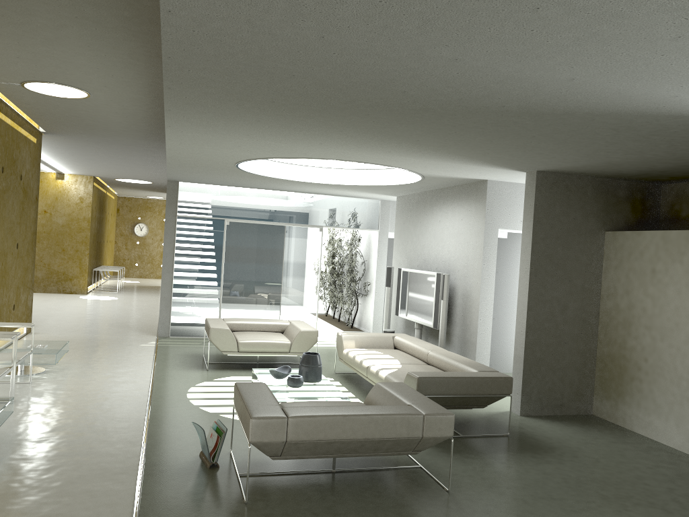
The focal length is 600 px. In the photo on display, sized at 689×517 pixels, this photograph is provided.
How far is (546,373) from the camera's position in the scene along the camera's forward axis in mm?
6647

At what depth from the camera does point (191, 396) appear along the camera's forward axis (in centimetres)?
649

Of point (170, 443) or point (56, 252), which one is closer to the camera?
point (170, 443)

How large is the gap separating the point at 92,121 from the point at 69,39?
380cm

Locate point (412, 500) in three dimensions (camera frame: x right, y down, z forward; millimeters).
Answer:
(468, 1674, 4129)

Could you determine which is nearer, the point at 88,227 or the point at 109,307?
the point at 109,307

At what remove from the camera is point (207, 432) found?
531 cm

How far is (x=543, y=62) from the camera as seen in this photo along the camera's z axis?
9.84 feet

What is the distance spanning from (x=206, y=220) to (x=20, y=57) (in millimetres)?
5062

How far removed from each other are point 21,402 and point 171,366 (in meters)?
2.26

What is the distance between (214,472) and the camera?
439cm

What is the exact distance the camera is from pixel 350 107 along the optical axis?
419 cm

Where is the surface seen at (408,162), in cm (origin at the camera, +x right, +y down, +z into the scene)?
(70, -105, 654)

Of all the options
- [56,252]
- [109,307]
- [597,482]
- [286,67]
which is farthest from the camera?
[56,252]

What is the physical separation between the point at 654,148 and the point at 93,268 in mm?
16412

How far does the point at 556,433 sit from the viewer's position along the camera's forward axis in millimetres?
5991

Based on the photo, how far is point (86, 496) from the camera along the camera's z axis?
3.87 meters

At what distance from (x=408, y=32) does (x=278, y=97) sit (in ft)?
5.04

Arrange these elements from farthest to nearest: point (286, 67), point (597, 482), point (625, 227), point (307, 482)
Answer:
1. point (625, 227)
2. point (597, 482)
3. point (307, 482)
4. point (286, 67)

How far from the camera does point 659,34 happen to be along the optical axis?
254 cm

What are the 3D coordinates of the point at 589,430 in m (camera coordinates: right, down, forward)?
(2.54, 1.78, 6.17)

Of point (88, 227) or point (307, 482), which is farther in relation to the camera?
point (88, 227)

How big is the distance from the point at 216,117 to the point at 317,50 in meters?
2.00
